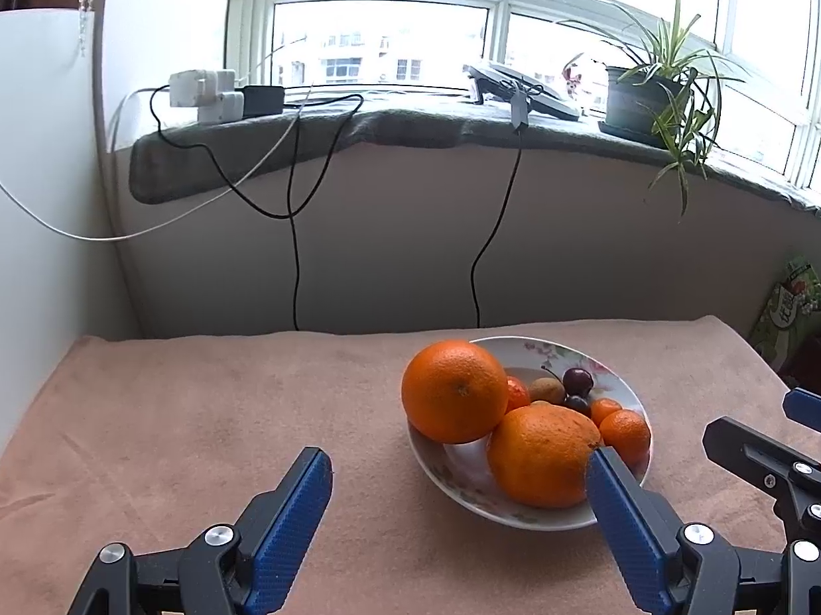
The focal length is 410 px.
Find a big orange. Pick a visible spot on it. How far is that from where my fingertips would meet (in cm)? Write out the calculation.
Where the fingertips would meet: pixel (458, 450), depth ≈ 13.1 cm
Big orange: pixel (453, 386), depth ≈ 21.9 cm
Forward = object depth − fingertip depth = 21.9 − 13.1 = 8.8 cm
Right of the fingertips ≈ -0.3 cm
Down from the fingertips ≈ -1.2 cm
Total distance = √(forward² + right² + down²) = √(8.8² + (-0.3)² + (-1.2)²) = 8.9 cm
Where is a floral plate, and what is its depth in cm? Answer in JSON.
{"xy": [457, 470], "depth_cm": 25.3}
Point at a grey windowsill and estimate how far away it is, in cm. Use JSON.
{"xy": [162, 174], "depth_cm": 36.1}
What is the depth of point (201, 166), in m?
0.372
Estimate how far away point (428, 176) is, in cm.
44.5
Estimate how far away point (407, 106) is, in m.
0.442
